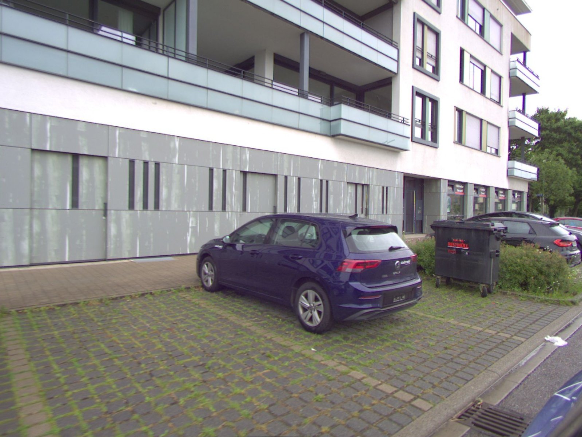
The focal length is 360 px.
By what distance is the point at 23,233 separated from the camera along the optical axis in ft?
24.6

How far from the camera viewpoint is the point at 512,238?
10.0 m

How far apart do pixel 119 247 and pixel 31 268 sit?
6.26 ft

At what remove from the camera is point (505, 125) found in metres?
26.6

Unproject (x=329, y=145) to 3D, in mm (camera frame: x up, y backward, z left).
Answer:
(2694, -13961, -1477)

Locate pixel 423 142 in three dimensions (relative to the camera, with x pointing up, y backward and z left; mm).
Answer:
(3724, -18799, -6799)

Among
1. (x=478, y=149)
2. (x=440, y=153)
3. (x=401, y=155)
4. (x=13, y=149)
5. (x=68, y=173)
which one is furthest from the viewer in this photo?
(x=478, y=149)

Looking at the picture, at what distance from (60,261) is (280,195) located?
6766 mm

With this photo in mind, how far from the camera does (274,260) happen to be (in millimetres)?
5139

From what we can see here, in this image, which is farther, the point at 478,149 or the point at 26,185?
the point at 478,149

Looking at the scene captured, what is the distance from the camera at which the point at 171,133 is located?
379 inches

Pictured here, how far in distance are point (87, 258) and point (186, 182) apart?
10.2ft

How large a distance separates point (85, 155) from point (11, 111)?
63.6 inches

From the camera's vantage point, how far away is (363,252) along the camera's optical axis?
435 cm

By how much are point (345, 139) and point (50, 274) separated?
11.1 metres

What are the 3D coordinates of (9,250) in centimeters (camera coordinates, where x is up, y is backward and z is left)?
(-64, -734, 591)

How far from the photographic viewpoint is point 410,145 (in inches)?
701

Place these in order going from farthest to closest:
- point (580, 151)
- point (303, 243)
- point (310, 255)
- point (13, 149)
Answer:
point (580, 151)
point (13, 149)
point (303, 243)
point (310, 255)

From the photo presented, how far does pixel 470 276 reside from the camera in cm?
712

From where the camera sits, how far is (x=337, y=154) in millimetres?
14285

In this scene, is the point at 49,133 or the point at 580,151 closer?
the point at 49,133

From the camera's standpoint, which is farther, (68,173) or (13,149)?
(68,173)

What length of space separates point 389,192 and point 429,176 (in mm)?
5459
